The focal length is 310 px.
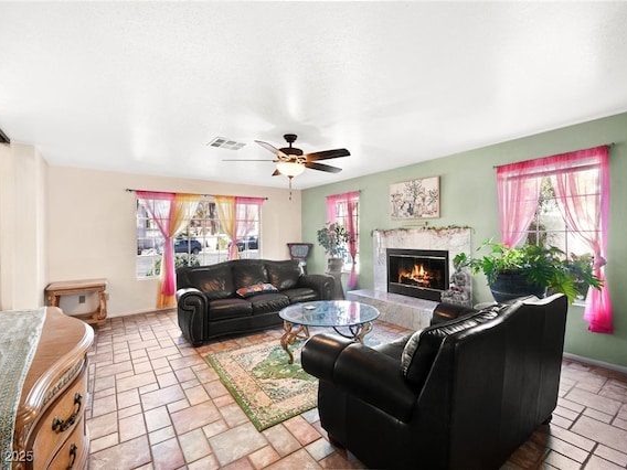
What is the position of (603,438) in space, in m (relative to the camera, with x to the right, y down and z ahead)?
(1.97, 1.38, 2.02)

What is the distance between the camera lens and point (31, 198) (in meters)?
3.92

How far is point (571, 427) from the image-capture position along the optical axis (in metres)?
2.14

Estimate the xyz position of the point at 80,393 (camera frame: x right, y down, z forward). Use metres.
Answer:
(-1.04, 0.71, 1.42)

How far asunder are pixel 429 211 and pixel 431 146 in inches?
42.5

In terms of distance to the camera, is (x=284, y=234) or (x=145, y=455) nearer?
(x=145, y=455)

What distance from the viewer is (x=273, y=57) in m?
2.02

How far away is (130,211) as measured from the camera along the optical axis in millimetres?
5579

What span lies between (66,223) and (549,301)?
20.7ft

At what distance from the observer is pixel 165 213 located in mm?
5859

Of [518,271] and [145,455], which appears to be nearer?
[145,455]

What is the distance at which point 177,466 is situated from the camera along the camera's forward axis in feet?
6.22

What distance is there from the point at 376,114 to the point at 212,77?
1.50 meters

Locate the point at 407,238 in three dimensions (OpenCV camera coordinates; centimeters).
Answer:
(157, 6, 505)

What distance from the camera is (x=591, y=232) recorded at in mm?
3107

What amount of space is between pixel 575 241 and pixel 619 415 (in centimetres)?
174

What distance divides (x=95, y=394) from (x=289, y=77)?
3.12 meters

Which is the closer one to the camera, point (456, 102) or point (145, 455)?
point (145, 455)

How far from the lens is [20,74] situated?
2.24 metres

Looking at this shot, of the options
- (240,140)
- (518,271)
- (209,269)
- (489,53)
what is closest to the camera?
(489,53)

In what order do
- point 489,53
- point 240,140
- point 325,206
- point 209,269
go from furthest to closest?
point 325,206, point 209,269, point 240,140, point 489,53

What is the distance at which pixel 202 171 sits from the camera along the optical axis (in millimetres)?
5468

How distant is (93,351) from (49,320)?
2722mm
